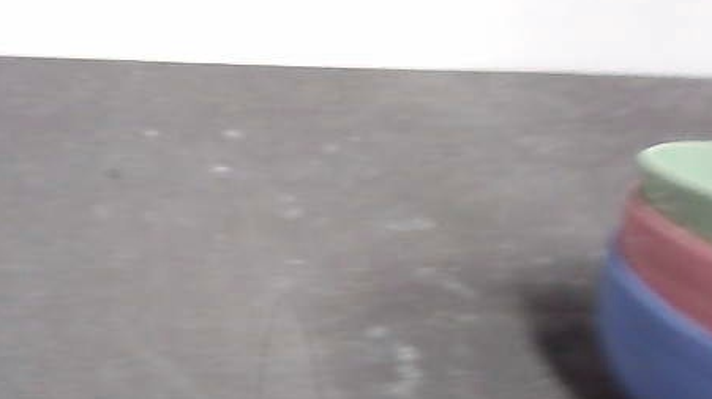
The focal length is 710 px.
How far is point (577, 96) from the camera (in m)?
0.753
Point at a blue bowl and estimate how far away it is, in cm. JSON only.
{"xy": [685, 376], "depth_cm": 26.7}
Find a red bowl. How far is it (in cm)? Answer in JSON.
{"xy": [704, 278], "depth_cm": 25.1}
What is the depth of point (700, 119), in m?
0.719
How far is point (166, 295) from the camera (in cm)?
38.6
